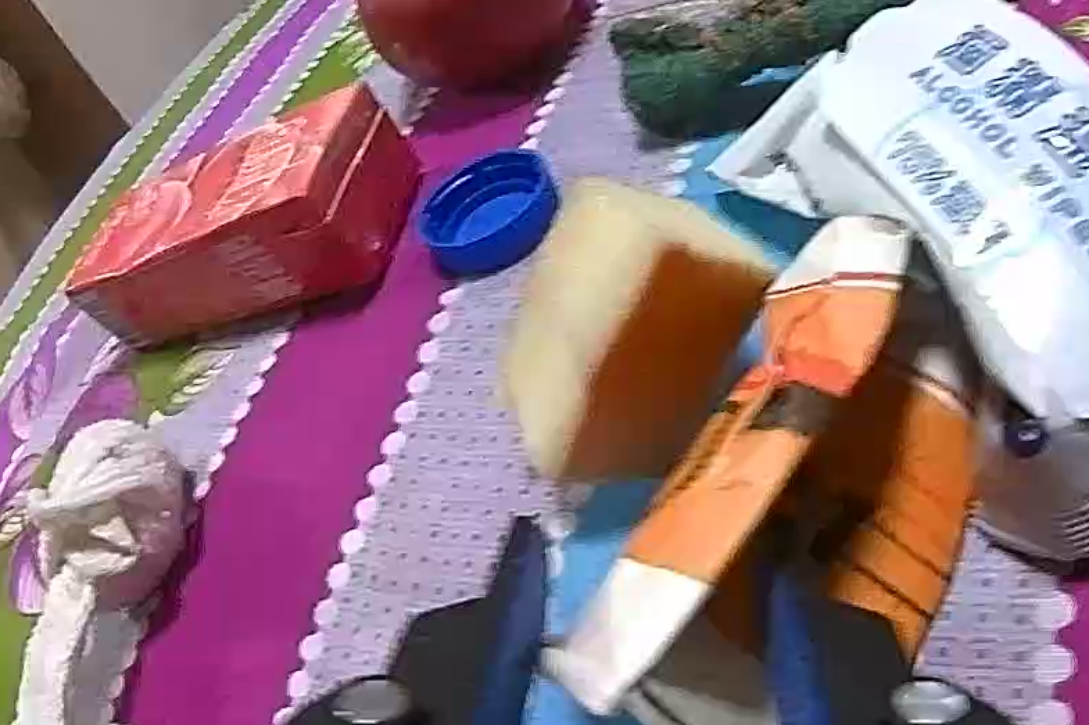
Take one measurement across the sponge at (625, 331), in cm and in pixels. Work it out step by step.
Real size ~ 5.3 cm
Endpoints: (557, 483), (684, 201)
Size in the image = sqrt((684 - 557)**2 + (483 - 201)**2) = 309 px
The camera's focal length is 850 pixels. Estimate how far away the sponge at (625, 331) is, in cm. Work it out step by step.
Distance from the camera = focal length * real size / size in the image = 850 * 5.3 / 309 = 14.6 cm
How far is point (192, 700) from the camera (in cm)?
16.2
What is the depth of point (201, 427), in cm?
22.6
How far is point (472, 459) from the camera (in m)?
0.180
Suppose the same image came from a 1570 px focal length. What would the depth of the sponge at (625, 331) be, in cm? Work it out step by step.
Distance from the camera = focal length * real size / size in the image = 1570 * 5.3 / 309 = 26.9 cm
